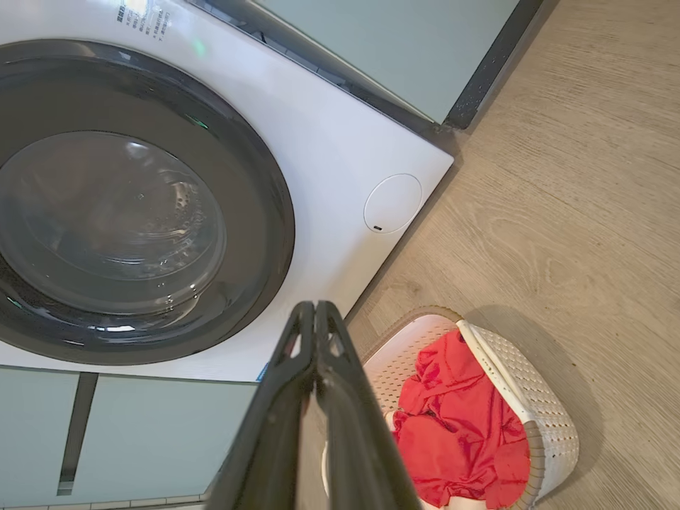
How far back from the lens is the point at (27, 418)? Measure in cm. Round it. The scene depth at the point at (27, 418) is 61 centimeters.
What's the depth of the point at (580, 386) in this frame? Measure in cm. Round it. The range from the camera to the point at (580, 386) is 42 centimeters.
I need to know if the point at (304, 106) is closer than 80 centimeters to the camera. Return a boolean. True
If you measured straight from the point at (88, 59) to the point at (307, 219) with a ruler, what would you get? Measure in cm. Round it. The 3D distance between the point at (88, 59) and the point at (307, 219) comes to 34 centimeters.
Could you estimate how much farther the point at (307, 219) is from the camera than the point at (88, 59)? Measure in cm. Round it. Relative to the point at (88, 59), the point at (307, 219) is further back by 24 centimeters.
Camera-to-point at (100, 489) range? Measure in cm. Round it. The range from the camera to the point at (100, 489) is 84 centimeters.
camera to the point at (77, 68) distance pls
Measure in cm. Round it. Looking through the camera, the point at (77, 68) is about 32 centimeters away.
